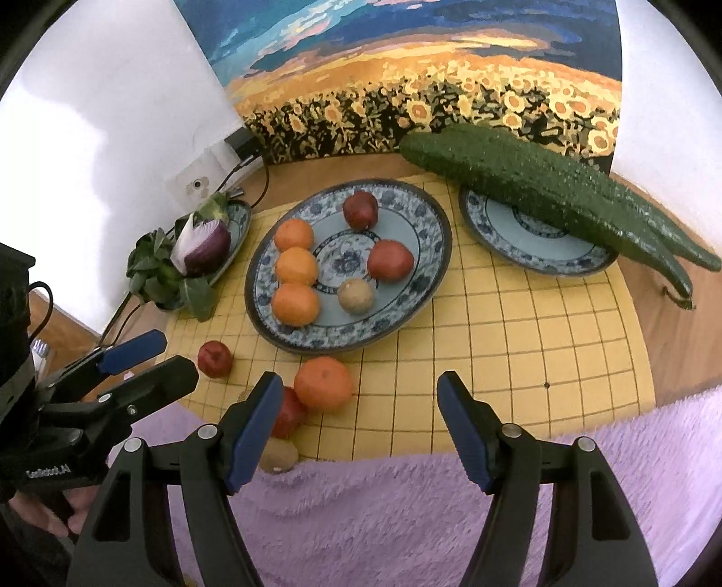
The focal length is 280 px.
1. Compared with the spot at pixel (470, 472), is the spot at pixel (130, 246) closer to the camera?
no
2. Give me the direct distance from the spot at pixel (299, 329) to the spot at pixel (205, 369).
The spot at pixel (205, 369) lies at a distance from the spot at pixel (299, 329) of about 3.4 in.
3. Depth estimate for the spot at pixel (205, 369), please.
The scene depth at the spot at pixel (205, 369) is 7.6 in.
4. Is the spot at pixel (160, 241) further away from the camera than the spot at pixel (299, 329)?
yes
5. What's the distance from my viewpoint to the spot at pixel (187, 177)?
By my estimate, the spot at pixel (187, 177) is 13.7 in from the camera.
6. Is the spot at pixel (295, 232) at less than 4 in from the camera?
no
